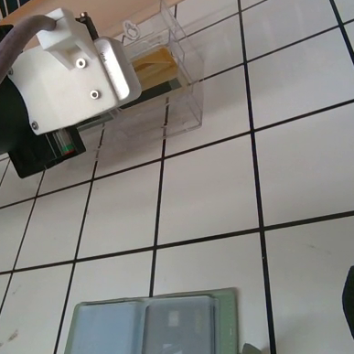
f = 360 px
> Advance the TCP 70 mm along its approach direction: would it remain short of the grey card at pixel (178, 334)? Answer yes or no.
Yes.
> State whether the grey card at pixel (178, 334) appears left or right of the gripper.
right
